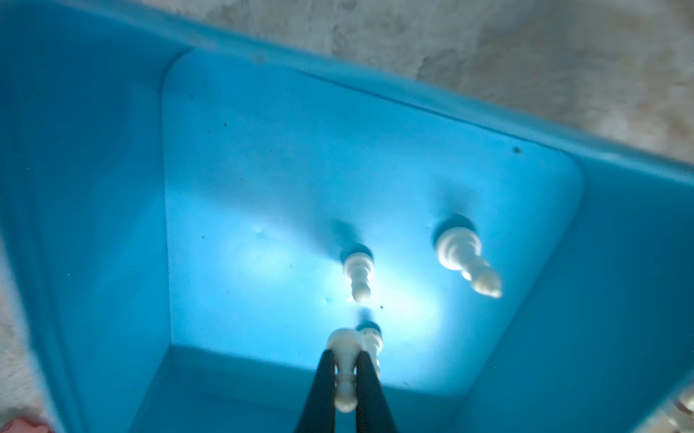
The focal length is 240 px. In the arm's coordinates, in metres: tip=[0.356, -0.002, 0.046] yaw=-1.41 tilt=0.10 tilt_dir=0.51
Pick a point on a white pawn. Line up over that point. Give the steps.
White pawn: at (345, 378)
Where the gripper would land: (342, 299)
Offset right in the image ≈ 0.003 m
Offset up in the image ≈ 0.004 m
Image right, in the arm's axes = (cos(yaw), sin(yaw)) = (cos(-1.41), sin(-1.41)) = (0.160, -0.987)
Image up, in the arm's axes = (-sin(yaw), cos(yaw)) = (0.987, 0.160)
Move = offset right · image right + offset up · image up = 0.003 · (0.160, -0.987) + 0.004 · (0.987, 0.160) = (0.004, -0.002) m
New position = tip + move = (0.356, -0.002) + (0.004, -0.002) = (0.360, -0.004) m
Length of the move = √(0.004² + (-0.002)²) = 0.004 m
Lined up to begin with (within 0.02 m)? 0.004 < 0.02, so yes
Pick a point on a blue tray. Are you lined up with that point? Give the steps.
Blue tray: at (94, 188)
Where the gripper would land: (342, 299)
Offset right in the image ≈ -0.074 m
Offset up in the image ≈ 0.065 m
Image right, in the arm's axes = (cos(yaw), sin(yaw)) = (cos(-1.41), sin(-1.41)) = (0.160, -0.987)
Image up, in the arm's axes = (-sin(yaw), cos(yaw)) = (0.987, 0.160)
Move = offset right · image right + offset up · image up = -0.074 · (0.160, -0.987) + 0.065 · (0.987, 0.160) = (0.052, 0.083) m
New position = tip + move = (0.356, -0.002) + (0.052, 0.083) = (0.408, 0.081) m
Length of the move = √(0.052² + 0.083²) = 0.098 m
Lined up (within 0.02 m)? 0.098 ≥ 0.02, so no
